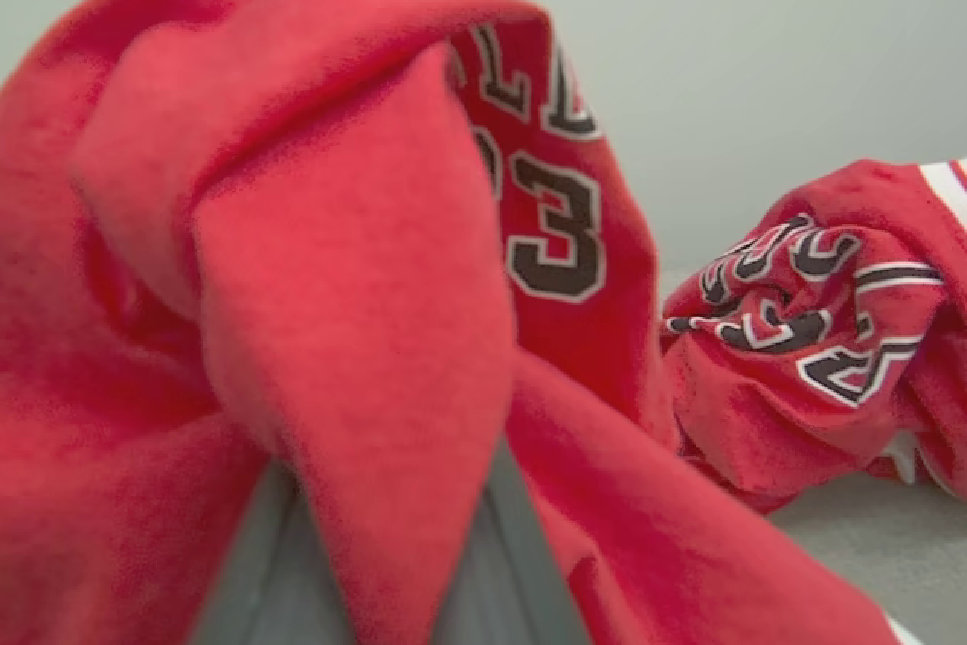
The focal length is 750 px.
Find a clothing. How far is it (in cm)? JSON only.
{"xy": [853, 360], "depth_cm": 27.8}
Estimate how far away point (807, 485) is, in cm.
28.5
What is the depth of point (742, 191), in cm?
83.4
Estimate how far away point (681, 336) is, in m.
0.336
